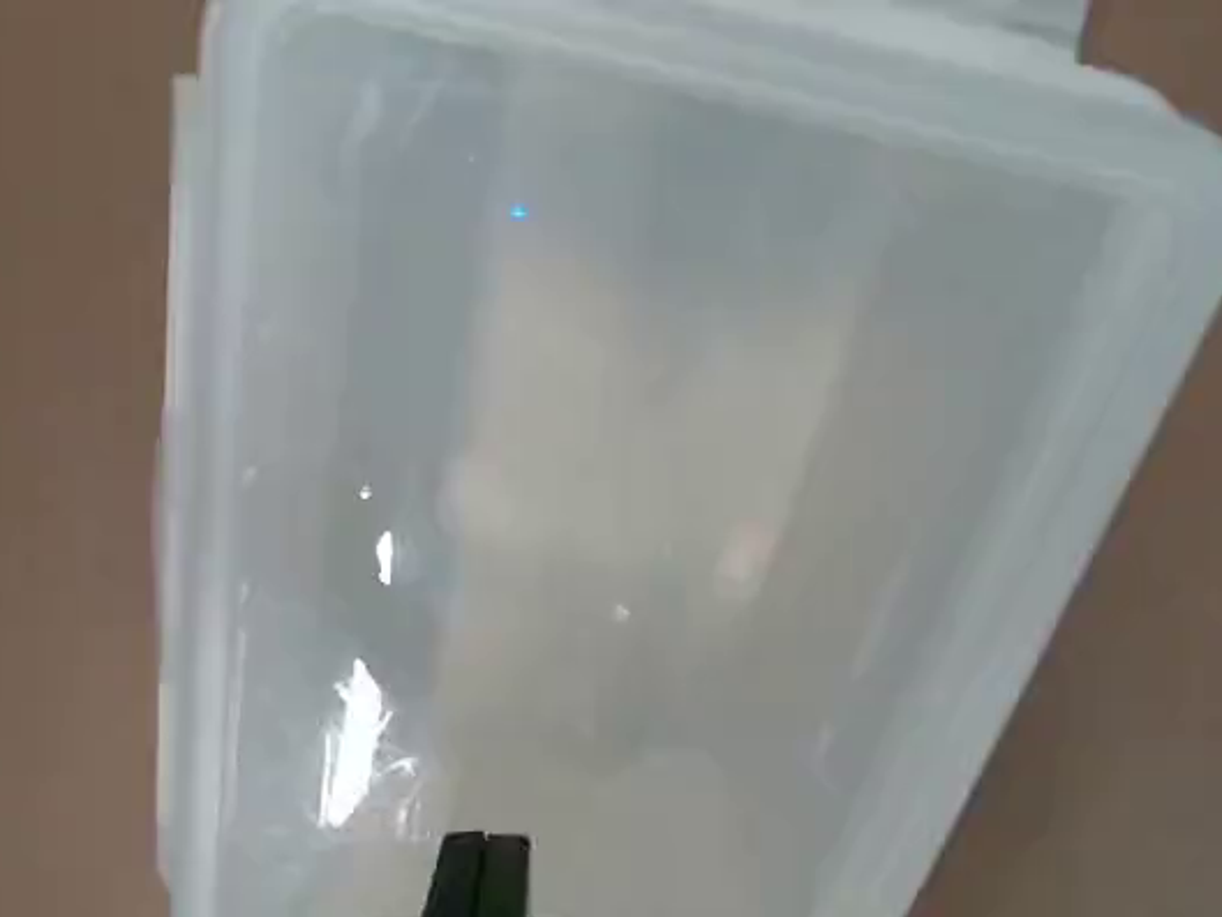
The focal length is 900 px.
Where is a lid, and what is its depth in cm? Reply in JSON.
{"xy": [668, 386], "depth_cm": 24.9}
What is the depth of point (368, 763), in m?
0.31
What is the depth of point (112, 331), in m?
0.26
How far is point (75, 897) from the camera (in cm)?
35.5
